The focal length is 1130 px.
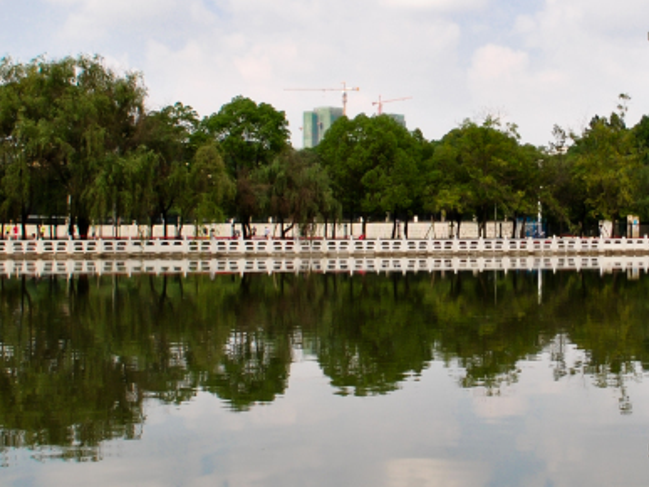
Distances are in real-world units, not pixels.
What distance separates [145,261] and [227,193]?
606cm

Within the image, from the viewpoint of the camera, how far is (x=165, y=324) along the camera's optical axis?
21833mm

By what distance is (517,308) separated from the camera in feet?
82.6

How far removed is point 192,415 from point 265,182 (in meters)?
49.0

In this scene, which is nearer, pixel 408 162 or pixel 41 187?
pixel 41 187

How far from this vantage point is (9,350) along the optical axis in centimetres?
1768

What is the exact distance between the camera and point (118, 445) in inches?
406

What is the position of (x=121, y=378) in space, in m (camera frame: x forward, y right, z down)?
(14.52, -2.46, 1.65)

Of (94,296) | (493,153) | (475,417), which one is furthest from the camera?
(493,153)

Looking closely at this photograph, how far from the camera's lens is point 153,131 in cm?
5461

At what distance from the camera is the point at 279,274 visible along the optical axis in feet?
136

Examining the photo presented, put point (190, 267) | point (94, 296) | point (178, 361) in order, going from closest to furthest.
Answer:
point (178, 361), point (94, 296), point (190, 267)

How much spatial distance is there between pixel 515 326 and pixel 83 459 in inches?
486

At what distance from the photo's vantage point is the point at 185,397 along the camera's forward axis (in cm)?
1304

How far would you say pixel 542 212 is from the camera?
215 feet

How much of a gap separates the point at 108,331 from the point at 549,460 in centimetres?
1249

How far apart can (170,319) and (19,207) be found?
30283mm

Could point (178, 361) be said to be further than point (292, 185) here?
No

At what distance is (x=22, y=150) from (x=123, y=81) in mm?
6257

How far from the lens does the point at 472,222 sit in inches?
3040

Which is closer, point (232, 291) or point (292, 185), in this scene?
point (232, 291)

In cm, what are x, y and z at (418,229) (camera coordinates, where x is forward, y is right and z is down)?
(7862, 658, -100)

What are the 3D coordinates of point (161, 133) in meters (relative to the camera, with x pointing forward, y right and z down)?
(55.23, -7.61, -5.26)
